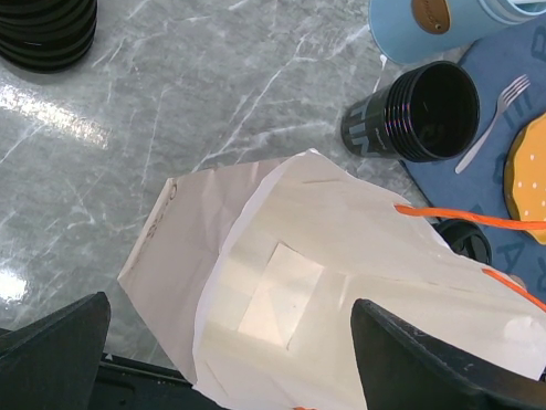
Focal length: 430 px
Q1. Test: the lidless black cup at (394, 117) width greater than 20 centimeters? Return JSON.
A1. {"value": false}

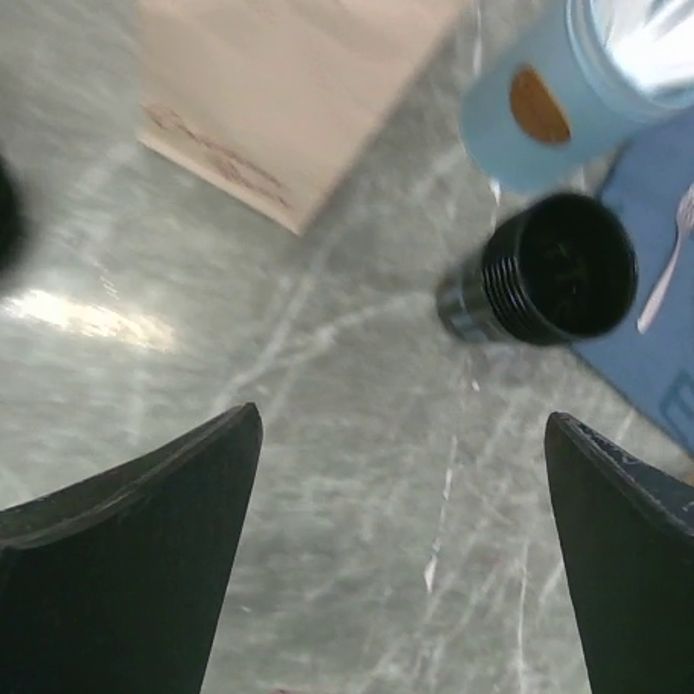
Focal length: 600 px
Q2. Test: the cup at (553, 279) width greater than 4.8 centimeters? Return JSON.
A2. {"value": true}

